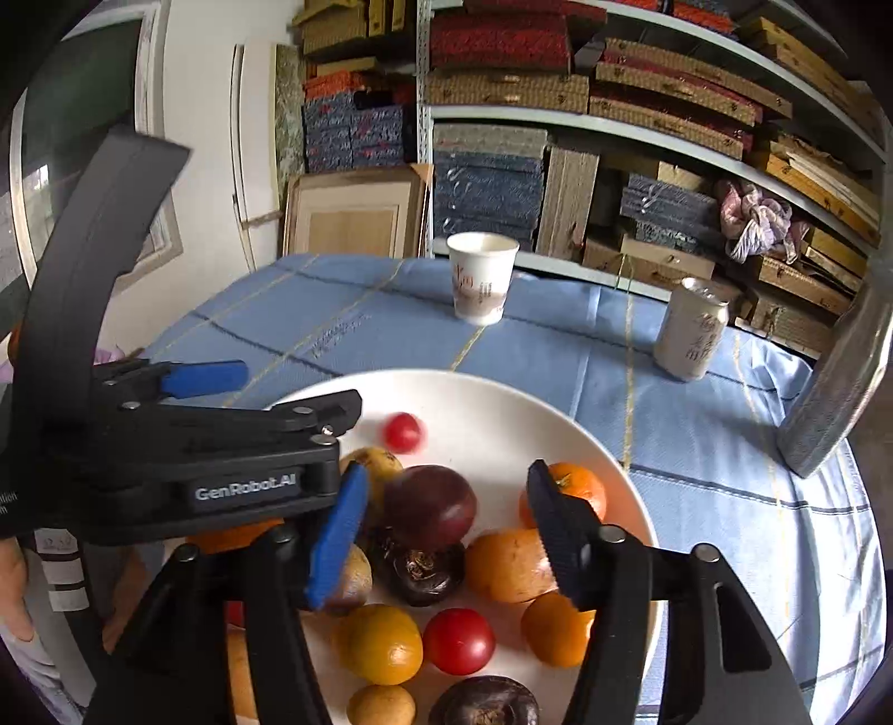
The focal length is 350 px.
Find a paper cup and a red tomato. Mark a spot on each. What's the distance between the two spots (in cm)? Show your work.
Paper cup: pixel (481, 260), depth ≈ 30.8 cm
Red tomato: pixel (404, 434), depth ≈ 20.7 cm
Difference across the image ≈ 15.6 cm
Depth difference = 30.8 − 20.7 = 10.1 cm
Distance = √(difference across the image² + depth difference²) = √(15.6² + 10.1²) = 18.6 cm
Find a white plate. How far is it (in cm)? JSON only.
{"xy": [488, 429], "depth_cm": 22.3}
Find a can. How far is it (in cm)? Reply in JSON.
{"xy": [696, 315], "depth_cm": 25.1}
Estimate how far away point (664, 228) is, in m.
0.87
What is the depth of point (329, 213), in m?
1.17
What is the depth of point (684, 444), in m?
0.23
